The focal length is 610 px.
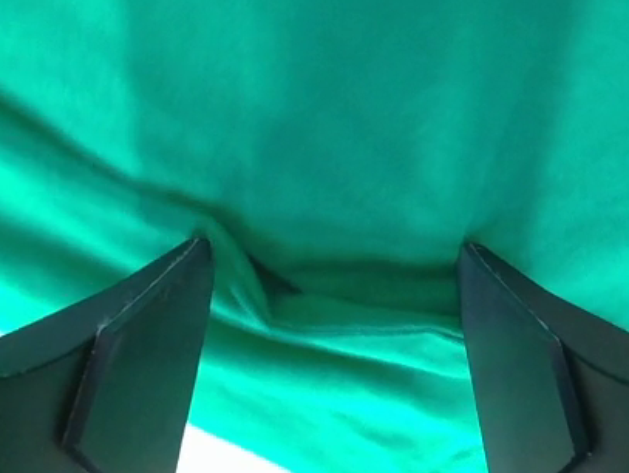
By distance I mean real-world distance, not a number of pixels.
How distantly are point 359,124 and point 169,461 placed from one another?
7.7 centimetres

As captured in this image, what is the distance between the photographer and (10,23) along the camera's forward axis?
125mm

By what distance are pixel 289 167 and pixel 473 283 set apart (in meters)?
0.05

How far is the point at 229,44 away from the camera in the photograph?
0.12 meters

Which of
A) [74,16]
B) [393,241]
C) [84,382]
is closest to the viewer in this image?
[84,382]

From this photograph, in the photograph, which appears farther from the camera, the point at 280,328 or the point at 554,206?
the point at 280,328

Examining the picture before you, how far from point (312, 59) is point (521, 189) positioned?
54mm

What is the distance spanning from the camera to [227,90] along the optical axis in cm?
12.7

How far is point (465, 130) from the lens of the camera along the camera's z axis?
12.5 cm

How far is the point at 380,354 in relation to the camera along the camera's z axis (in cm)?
16.3

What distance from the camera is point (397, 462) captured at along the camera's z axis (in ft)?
0.67

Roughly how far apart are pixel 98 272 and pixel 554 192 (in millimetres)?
117

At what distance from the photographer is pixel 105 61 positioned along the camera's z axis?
0.416ft

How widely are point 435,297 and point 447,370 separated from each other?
0.084 ft

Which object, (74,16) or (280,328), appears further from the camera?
(280,328)

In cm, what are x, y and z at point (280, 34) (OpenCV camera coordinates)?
(-0.7, -4.0, 11.9)

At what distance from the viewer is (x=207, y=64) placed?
12.4 centimetres

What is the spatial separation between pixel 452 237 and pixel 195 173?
6.2 centimetres

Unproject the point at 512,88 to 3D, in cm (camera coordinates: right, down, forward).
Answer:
(4.0, -3.0, 11.8)

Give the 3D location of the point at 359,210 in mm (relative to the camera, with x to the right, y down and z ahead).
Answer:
(10, -6, 139)

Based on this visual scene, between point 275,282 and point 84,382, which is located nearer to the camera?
point 84,382

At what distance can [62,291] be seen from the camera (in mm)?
167

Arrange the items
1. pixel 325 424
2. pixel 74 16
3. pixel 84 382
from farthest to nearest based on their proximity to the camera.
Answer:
pixel 325 424 → pixel 74 16 → pixel 84 382
